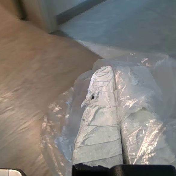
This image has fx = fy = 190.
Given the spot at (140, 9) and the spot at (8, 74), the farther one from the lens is the spot at (140, 9).
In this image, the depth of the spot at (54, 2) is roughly 1.2 meters.
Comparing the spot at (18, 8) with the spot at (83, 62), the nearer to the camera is the spot at (83, 62).
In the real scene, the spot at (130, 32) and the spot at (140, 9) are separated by 0.3 meters, point to point.
